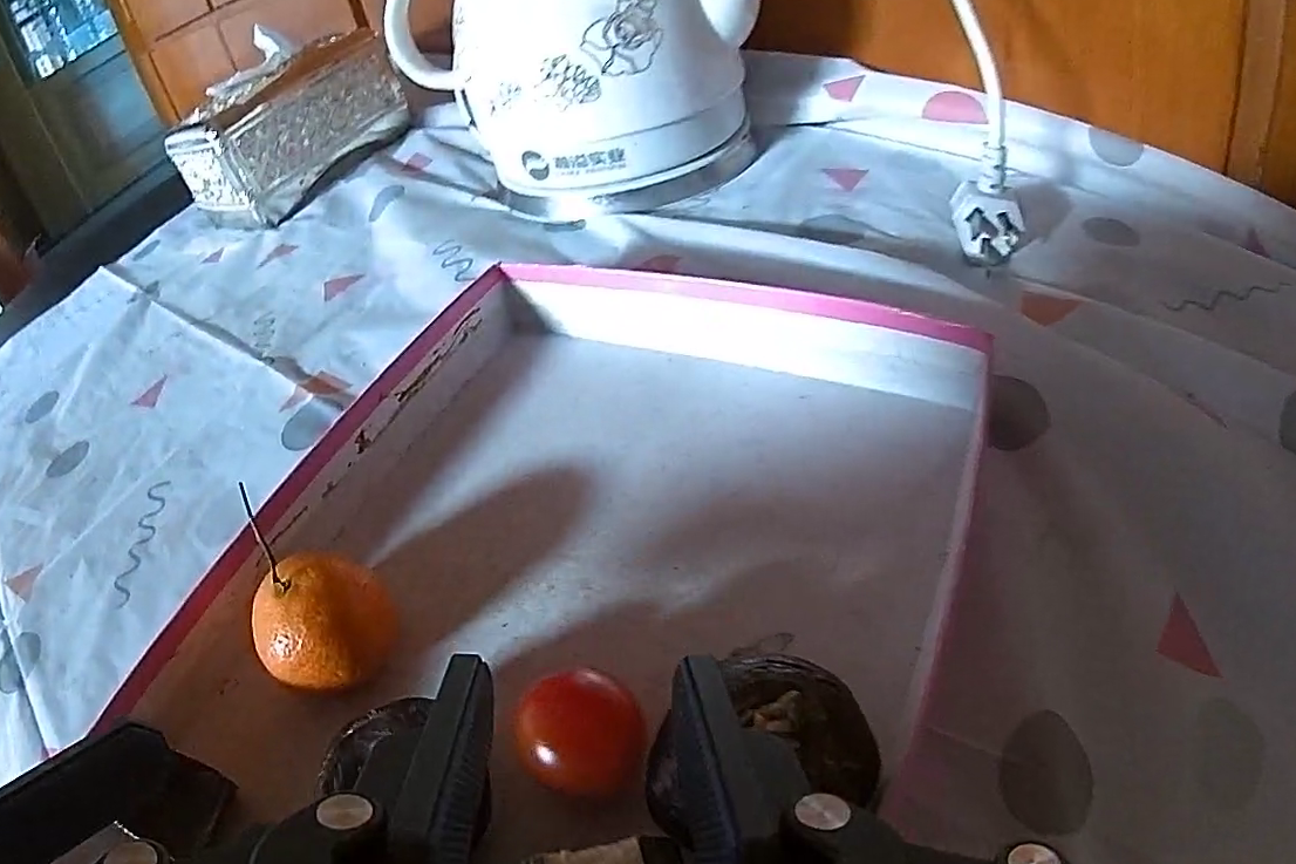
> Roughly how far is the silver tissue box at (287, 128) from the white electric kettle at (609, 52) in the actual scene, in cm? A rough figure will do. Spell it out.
Twenty-nine centimetres
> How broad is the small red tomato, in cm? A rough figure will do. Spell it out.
Three centimetres
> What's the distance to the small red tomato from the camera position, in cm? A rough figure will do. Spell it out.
Fifteen centimetres
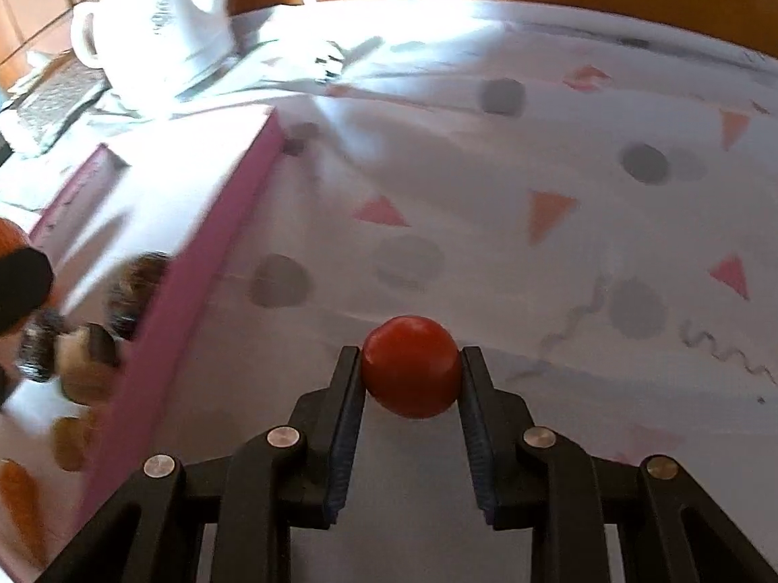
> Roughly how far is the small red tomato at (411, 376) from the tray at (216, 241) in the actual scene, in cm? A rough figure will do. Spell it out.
Thirteen centimetres
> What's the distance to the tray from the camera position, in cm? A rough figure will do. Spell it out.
Nineteen centimetres
